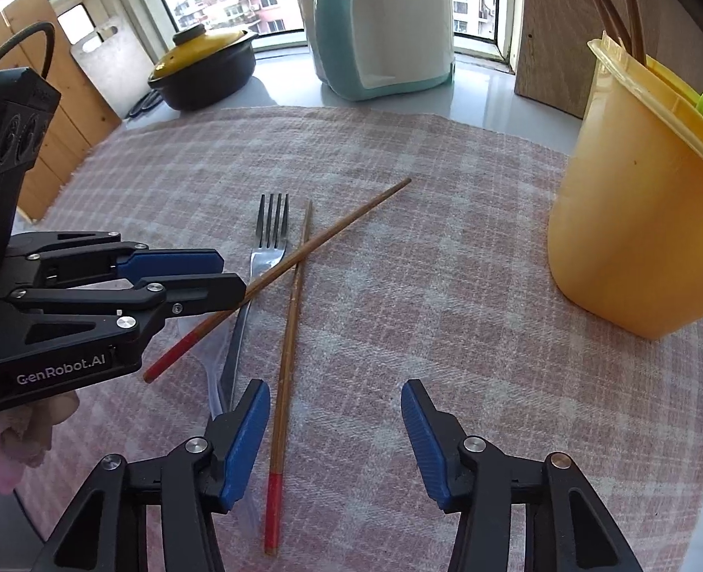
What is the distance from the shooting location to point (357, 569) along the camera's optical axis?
0.335 feet

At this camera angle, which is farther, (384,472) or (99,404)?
(99,404)

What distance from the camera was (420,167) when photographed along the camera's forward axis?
216 millimetres

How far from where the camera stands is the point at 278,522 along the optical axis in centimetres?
11.7

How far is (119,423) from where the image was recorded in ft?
0.489

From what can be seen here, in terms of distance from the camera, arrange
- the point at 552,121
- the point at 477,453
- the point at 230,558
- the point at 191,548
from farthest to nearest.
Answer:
the point at 552,121
the point at 230,558
the point at 477,453
the point at 191,548

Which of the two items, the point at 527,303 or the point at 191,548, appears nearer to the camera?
the point at 191,548

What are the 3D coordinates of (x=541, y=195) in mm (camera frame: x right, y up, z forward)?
(146, 71, 194)

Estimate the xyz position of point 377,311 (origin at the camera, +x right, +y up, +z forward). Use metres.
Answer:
(0.014, -0.014, 0.168)

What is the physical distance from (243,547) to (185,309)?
5.14 inches

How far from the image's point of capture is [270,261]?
0.623 feet

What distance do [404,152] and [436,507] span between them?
0.241 meters

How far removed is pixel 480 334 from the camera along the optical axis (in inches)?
6.06

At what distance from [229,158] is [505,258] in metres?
0.250

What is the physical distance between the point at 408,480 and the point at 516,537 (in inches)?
2.82

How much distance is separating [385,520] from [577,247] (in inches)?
6.69

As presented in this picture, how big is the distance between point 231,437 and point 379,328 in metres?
0.103

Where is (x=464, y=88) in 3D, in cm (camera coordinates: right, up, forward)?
(13.3, 23.1, 28.3)

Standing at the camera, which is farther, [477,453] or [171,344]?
[171,344]

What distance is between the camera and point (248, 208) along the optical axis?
0.716 ft

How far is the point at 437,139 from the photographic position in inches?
9.14

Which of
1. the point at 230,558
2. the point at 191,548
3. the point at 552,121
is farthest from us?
the point at 552,121

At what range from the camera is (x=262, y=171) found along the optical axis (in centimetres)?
23.8
